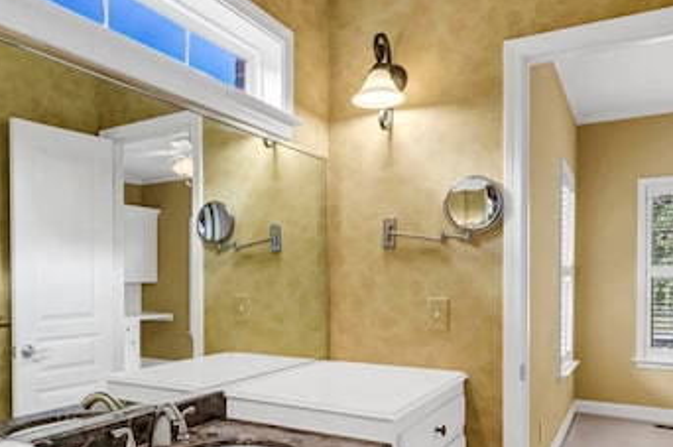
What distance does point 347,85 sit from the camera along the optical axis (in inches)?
113

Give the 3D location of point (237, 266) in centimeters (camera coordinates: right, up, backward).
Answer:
(-36, -16, -216)

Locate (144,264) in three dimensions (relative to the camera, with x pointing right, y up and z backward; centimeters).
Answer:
(-53, -11, -161)

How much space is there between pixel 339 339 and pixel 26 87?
1807 mm

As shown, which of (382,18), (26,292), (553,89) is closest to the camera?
(26,292)

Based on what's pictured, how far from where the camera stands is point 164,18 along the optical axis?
1979 mm

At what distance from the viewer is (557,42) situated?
2.49 meters

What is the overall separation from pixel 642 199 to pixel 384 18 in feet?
13.4

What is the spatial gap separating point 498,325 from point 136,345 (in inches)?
57.7

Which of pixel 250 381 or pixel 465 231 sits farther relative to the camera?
pixel 465 231

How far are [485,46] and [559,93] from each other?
2.57 meters

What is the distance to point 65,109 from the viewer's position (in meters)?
1.43

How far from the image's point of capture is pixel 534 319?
369cm

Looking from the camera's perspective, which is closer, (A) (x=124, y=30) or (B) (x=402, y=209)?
(A) (x=124, y=30)

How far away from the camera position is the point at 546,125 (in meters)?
4.21

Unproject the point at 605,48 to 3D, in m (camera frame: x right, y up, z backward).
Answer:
(0.92, 0.60, -2.46)

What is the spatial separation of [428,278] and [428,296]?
7cm

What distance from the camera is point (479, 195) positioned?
8.24 ft

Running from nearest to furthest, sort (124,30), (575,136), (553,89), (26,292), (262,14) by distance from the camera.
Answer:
(26,292) → (124,30) → (262,14) → (553,89) → (575,136)

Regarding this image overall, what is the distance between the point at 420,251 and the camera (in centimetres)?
263

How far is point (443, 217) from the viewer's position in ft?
8.52

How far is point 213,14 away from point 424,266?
1288mm

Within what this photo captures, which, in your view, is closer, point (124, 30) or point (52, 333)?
point (52, 333)
